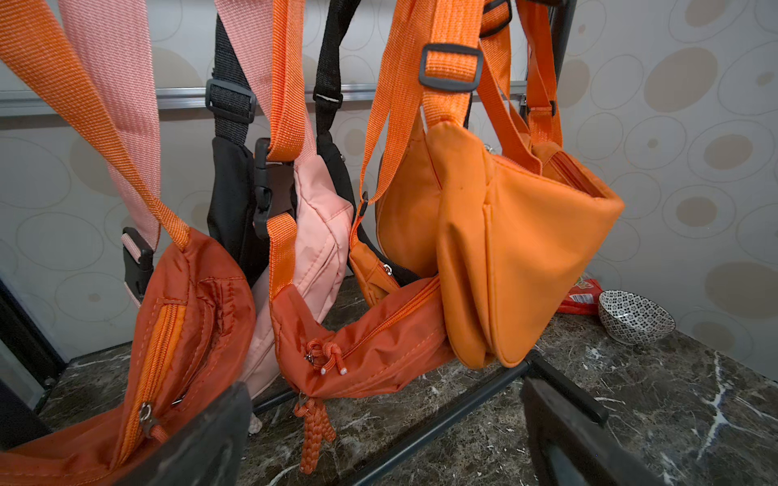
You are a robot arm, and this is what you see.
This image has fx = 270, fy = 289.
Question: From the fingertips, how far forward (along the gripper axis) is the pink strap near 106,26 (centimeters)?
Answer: about 12.5 centimeters

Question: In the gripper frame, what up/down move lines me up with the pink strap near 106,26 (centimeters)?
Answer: up: 12.1 centimeters

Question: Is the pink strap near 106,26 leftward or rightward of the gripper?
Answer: left

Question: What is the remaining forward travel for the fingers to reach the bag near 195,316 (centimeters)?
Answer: about 9.4 centimeters

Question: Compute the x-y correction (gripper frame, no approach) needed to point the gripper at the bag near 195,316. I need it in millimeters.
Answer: left: 141 millimeters and down: 49 millimeters

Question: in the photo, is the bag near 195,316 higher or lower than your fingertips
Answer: higher

